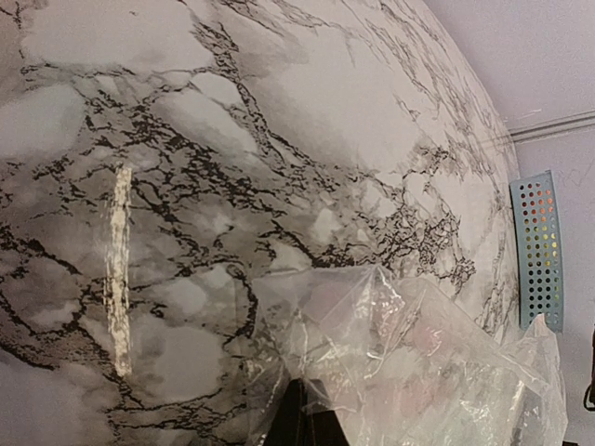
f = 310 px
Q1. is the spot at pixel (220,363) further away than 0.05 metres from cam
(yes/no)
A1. yes

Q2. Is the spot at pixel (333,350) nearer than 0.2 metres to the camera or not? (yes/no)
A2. yes

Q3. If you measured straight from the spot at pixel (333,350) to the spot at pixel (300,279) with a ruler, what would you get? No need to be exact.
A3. 0.03 metres

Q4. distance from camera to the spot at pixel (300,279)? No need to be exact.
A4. 0.10 metres

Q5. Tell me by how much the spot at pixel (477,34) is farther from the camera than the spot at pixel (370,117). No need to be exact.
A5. 0.21 metres

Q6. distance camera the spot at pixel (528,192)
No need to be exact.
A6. 0.44 metres

